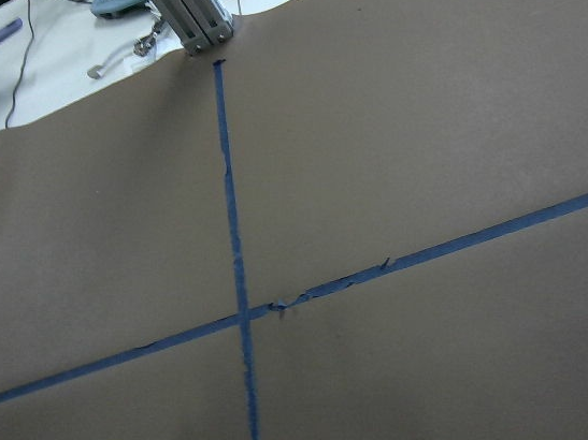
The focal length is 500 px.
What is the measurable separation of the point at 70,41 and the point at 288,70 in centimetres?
66.9

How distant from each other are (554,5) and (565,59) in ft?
0.233

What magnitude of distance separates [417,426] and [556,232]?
0.172m

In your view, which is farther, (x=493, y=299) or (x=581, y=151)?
(x=581, y=151)

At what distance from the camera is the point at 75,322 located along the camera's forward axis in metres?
0.510

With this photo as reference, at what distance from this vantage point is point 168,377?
437mm

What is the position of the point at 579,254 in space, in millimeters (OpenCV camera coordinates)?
(203, 25, 346)

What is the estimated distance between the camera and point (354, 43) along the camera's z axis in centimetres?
54.1

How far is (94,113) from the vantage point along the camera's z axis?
2.222 feet

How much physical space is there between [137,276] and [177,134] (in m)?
0.177

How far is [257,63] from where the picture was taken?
1.934ft

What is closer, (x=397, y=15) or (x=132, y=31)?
(x=397, y=15)

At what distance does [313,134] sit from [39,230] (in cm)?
35.2

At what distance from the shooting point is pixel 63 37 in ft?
3.406

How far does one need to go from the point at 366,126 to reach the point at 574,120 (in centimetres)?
18.0

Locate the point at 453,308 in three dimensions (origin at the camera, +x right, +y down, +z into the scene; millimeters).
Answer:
(118, 66, 365)

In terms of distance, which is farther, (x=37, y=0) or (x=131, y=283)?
(x=37, y=0)

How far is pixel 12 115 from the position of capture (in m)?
0.971

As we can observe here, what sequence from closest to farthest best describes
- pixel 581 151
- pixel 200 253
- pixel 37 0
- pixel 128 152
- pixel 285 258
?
1. pixel 581 151
2. pixel 285 258
3. pixel 200 253
4. pixel 128 152
5. pixel 37 0

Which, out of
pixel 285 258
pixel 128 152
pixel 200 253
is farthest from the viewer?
pixel 128 152

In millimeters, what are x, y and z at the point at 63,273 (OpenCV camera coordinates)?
(-249, 58, 551)

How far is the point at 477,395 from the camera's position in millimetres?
332

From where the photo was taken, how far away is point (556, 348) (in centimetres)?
32.5
